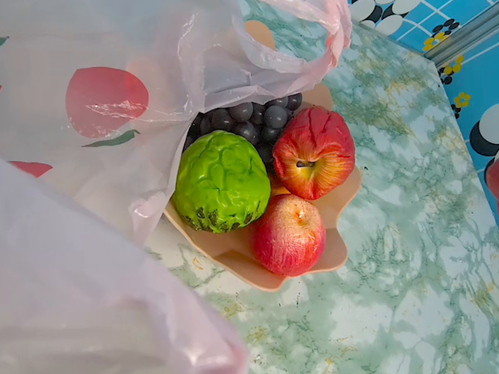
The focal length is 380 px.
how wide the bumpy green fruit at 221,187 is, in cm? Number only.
6.8
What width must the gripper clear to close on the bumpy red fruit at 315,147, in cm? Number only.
6.7
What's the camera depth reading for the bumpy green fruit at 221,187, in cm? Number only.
26.0
